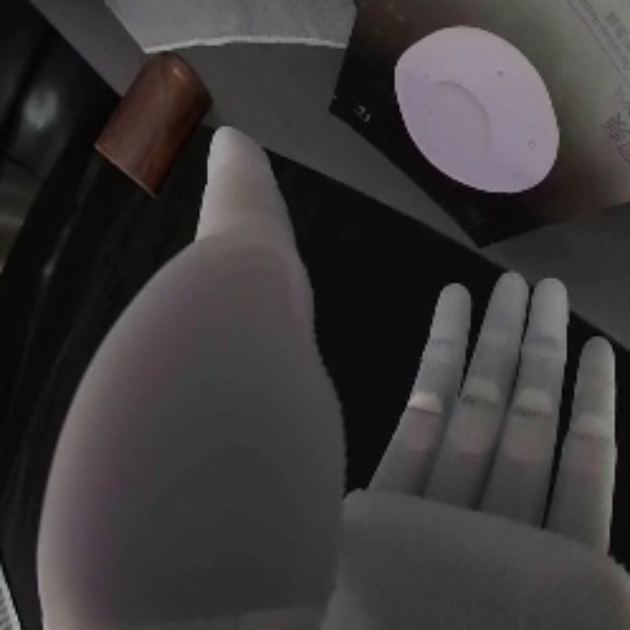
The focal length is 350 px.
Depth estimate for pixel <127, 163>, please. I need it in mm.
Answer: That's 312 millimetres.
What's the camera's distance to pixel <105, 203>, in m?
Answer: Maybe 1.119 metres.
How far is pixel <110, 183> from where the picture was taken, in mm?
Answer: Its depth is about 1106 millimetres.
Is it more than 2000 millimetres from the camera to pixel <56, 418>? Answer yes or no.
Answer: No
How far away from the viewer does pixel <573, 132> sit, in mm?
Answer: Pixel <573, 132> sits about 113 millimetres away.
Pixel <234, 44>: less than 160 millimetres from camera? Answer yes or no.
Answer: No
